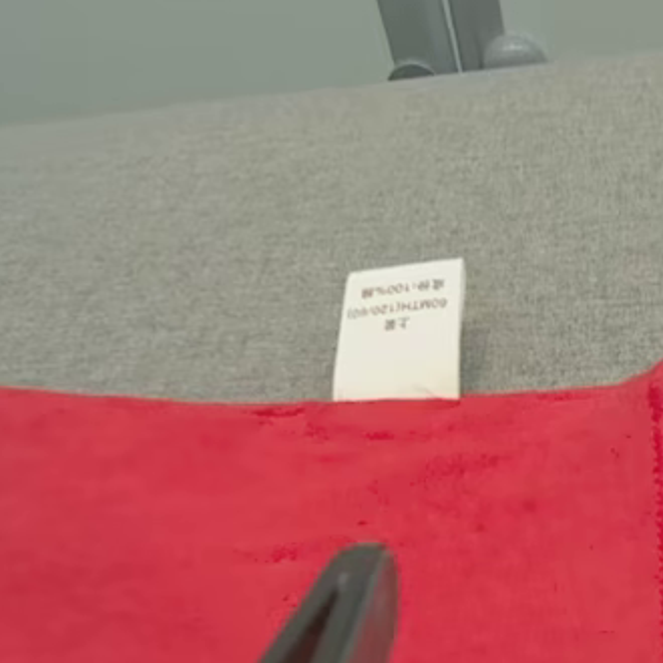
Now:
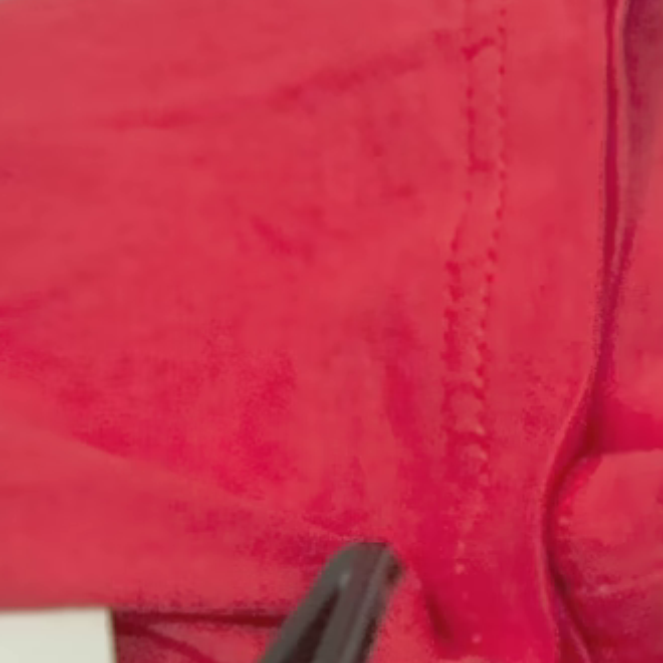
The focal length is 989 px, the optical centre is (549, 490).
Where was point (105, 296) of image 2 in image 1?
out of view
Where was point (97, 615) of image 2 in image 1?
out of view
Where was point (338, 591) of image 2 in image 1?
on the gripper
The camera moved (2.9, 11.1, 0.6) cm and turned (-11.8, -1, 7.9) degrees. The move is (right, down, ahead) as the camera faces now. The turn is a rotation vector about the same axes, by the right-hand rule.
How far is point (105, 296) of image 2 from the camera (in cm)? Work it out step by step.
Same point in image 1: out of view, so can't triangulate
Depth ≈ 13.1 cm
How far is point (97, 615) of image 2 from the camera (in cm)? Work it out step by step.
Same point in image 1: out of view, so can't triangulate
Depth ≈ 11.2 cm
